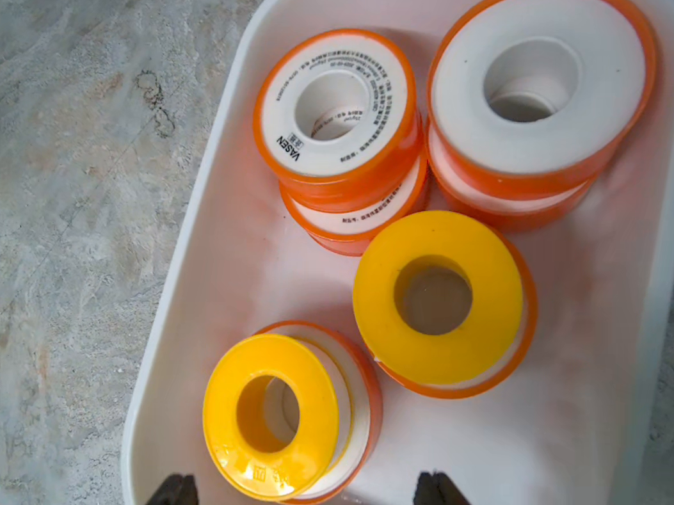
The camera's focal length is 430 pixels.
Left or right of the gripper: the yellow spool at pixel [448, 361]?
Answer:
Right.
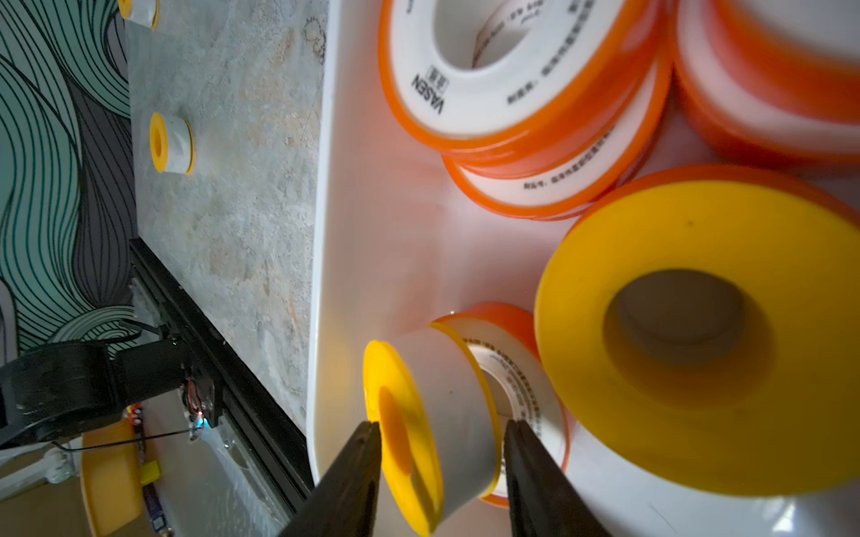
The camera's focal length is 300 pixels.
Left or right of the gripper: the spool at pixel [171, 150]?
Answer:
Left.
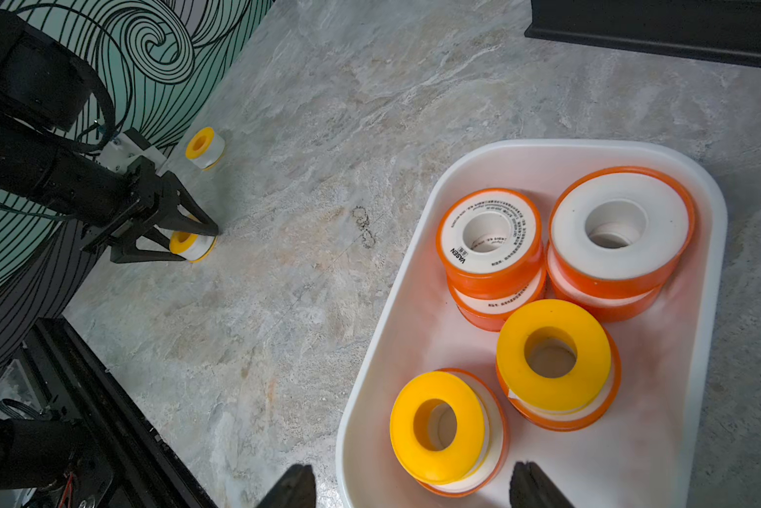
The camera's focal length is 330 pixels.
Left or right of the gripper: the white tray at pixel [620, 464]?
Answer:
Right.
